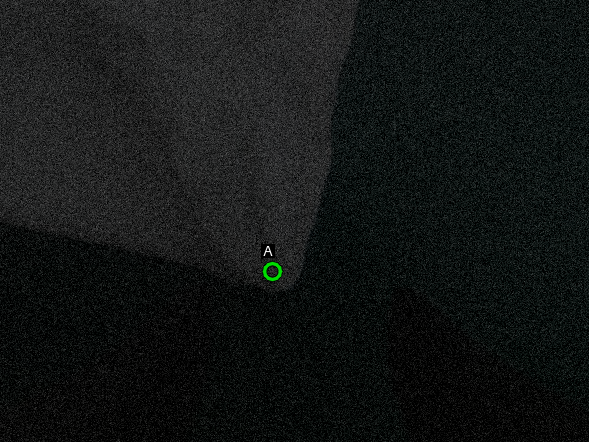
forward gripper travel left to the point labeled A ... 1.7 in
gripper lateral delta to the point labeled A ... left by 0.4 in
